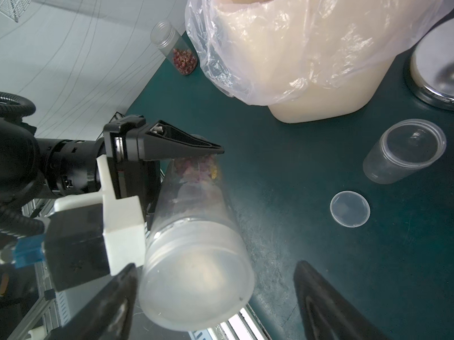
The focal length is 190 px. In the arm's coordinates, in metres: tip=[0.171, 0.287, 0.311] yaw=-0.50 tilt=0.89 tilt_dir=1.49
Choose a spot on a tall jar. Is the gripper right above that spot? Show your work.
Tall jar: at (194, 212)
Where the gripper would land: (216, 274)
Gap right in the picture ≈ -0.008 m
Gap up in the picture ≈ 0.027 m
Picture right, in the arm's axes = (cos(yaw), sin(yaw)) = (cos(-0.50), sin(-0.50)) = (0.878, -0.479)
Picture up, in the arm's axes = (-sin(yaw), cos(yaw)) = (0.479, 0.878)
Move = gap right × picture right + gap up × picture up = -0.008 × (0.878, -0.479) + 0.027 × (0.479, 0.878) = (0.006, 0.028) m
New position = tip + move = (0.171, 0.287) + (0.006, 0.028) = (0.177, 0.315) m
Distance to move = √(0.006² + 0.028²) = 0.029 m
Lined up (within 0.02 m)? 0.029 ≥ 0.02, so no
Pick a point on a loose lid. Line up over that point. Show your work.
Loose lid: at (350, 208)
Where the gripper would land: (216, 274)
Gap right in the picture ≈ 0.104 m
Gap up in the picture ≈ 0.058 m
Picture right, in the arm's axes = (cos(yaw), sin(yaw)) = (cos(-0.50), sin(-0.50)) = (0.878, -0.479)
Picture up, in the arm's axes = (-sin(yaw), cos(yaw)) = (0.479, 0.878)
Move = gap right × picture right + gap up × picture up = 0.104 × (0.878, -0.479) + 0.058 × (0.479, 0.878) = (0.119, 0.001) m
New position = tip + move = (0.171, 0.287) + (0.119, 0.001) = (0.290, 0.288) m
Distance to move = √(0.119² + 0.001²) = 0.119 m
Lined up already (within 0.02 m)? 0.119 ≥ 0.02, so no
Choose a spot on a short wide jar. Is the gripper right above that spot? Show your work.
Short wide jar: at (404, 150)
Where the gripper would land: (216, 274)
Gap right in the picture ≈ 0.155 m
Gap up in the picture ≈ 0.110 m
Picture right, in the arm's axes = (cos(yaw), sin(yaw)) = (cos(-0.50), sin(-0.50)) = (0.878, -0.479)
Picture up, in the arm's axes = (-sin(yaw), cos(yaw)) = (0.479, 0.878)
Move = gap right × picture right + gap up × picture up = 0.155 × (0.878, -0.479) + 0.110 × (0.479, 0.878) = (0.189, 0.022) m
New position = tip + move = (0.171, 0.287) + (0.189, 0.022) = (0.360, 0.309) m
Distance to move = √(0.189² + 0.022²) = 0.190 m
Lined up (within 0.02 m)? 0.190 ≥ 0.02, so no
